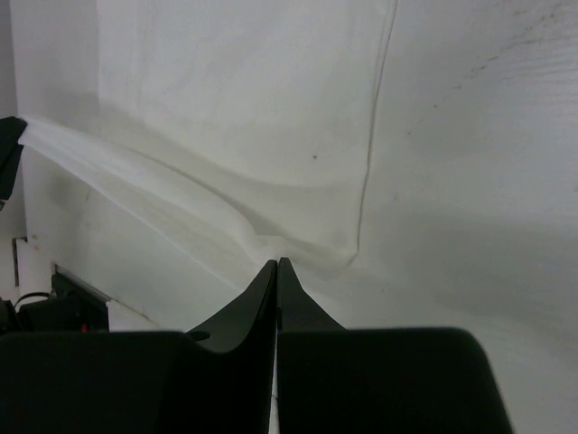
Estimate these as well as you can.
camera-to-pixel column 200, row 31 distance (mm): 272
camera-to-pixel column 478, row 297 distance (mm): 164
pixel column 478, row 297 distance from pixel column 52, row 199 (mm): 577
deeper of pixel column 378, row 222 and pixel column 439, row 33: pixel column 378, row 222
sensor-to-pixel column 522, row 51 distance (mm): 144
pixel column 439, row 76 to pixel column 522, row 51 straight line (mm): 33
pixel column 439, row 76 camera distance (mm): 165
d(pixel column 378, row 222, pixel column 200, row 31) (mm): 204
